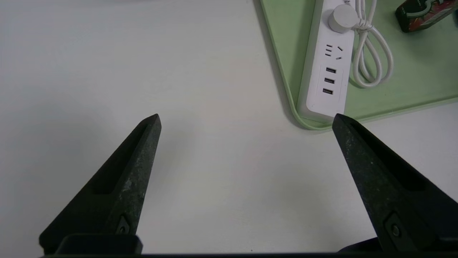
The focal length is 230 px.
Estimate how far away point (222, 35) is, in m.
0.315
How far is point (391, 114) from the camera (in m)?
0.314
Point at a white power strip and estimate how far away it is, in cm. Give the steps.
Position in the image: (330, 48)
Endpoints: (306, 56), (350, 62)
Apparent span = √((350 − 306)² + (62 − 56)²) = 44 px
Actual span ≈ 5.5 cm
Distance from the camera = focal length × actual span ÷ apparent span = 230 × 5.5 ÷ 44 = 28.8 cm
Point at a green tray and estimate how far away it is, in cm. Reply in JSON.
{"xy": [420, 87], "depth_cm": 32.4}
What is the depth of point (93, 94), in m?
0.284
